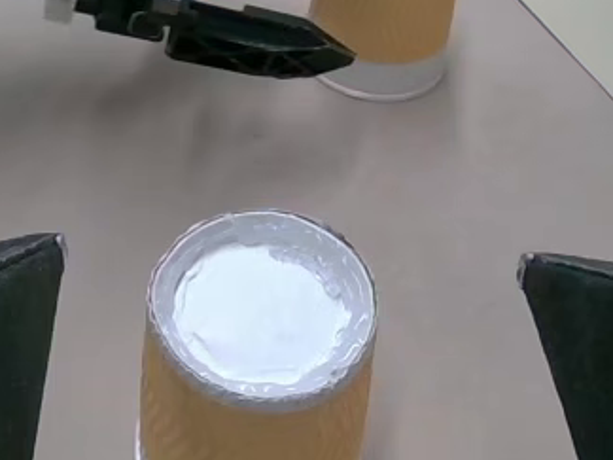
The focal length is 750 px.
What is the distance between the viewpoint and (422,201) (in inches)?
11.99

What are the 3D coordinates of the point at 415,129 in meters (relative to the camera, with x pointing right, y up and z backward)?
(0.047, 0.044, -0.334)

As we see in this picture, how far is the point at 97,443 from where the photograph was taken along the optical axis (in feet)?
0.725

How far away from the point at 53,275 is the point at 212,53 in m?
0.206

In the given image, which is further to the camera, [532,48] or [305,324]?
[532,48]

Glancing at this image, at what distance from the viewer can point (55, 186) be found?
287 millimetres

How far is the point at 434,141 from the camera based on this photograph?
33.1 cm

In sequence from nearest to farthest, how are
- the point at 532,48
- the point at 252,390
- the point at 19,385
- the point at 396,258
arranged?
1. the point at 19,385
2. the point at 252,390
3. the point at 396,258
4. the point at 532,48

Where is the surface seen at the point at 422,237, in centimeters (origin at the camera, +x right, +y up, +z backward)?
(4.4, -0.3, -29.2)

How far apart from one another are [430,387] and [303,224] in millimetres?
90

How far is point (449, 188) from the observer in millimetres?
311

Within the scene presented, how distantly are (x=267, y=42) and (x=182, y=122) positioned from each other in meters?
0.057

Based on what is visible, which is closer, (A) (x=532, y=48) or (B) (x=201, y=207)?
(B) (x=201, y=207)

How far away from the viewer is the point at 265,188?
300 mm

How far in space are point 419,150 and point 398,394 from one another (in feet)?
0.395

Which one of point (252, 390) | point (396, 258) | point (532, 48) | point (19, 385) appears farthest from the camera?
point (532, 48)

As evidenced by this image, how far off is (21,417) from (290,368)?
0.085m

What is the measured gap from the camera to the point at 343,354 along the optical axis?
0.540 ft

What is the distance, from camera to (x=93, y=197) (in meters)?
0.286

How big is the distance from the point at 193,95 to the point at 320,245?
17.1 centimetres

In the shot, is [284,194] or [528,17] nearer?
[284,194]

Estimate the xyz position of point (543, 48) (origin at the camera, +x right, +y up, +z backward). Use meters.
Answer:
(0.119, 0.092, -0.388)

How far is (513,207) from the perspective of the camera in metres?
0.309
